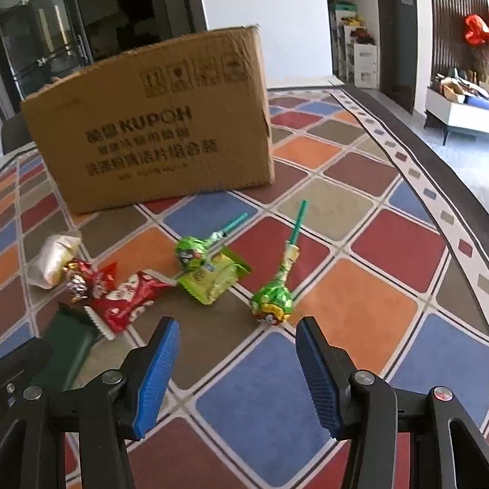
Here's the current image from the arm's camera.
Q: Any idea how wide the yellow-green packet is? Use a full sentence.
A: The real width of the yellow-green packet is roughly 22 mm.
Q: how long the yellow-green packet is? Use a full sentence.
A: Along its longest axis, the yellow-green packet measures 42 mm.
Q: How far is the green lollipop seen at (272, 300) away from the yellow-green packet seen at (206, 283)? Use a full sentence.
A: Going straight from the green lollipop seen at (272, 300) to the yellow-green packet seen at (206, 283) covers 49 mm.
